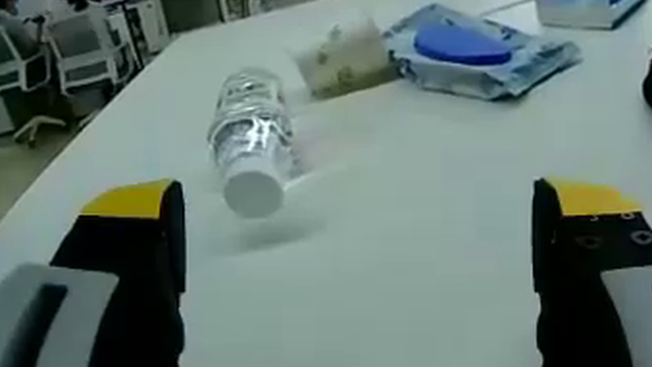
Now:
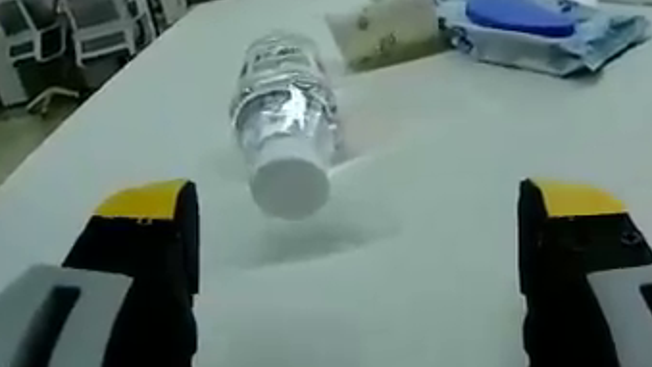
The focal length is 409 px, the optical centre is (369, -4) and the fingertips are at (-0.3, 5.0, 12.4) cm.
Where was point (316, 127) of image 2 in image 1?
[274, 148]
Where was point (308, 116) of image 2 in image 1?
[268, 139]
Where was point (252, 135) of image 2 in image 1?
[226, 155]
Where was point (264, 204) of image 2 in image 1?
[236, 209]
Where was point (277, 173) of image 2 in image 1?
[243, 184]
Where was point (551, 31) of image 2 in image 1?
[487, 59]
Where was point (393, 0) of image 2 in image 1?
[347, 38]
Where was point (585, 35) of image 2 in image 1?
[515, 63]
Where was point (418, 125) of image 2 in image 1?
[364, 145]
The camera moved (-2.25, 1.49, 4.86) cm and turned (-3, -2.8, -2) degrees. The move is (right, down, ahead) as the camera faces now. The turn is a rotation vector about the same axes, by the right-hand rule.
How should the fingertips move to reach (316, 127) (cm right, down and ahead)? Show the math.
In image 1: (274, 148)
Lens distortion: too large to triangulate
Depth: about 17.7 cm
Right of the camera: about -2.4 cm
Down from the camera: about 5.9 cm
From the fingertips = (right, down, depth) - fingertips = (-2.4, 5.9, 17.7) - (-0.3, 5.0, 12.4) = (-2.1, 0.9, 5.3) cm
If I closed now, would that point be between the fingertips? no
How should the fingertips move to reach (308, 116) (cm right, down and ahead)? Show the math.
In image 1: (268, 139)
Lens distortion: too large to triangulate
Depth: about 18.1 cm
Right of the camera: about -2.8 cm
Down from the camera: about 5.5 cm
From the fingertips = (right, down, depth) - fingertips = (-2.8, 5.5, 18.1) - (-0.3, 5.0, 12.4) = (-2.5, 0.5, 5.7) cm
If I closed now, would that point be between the fingertips? no
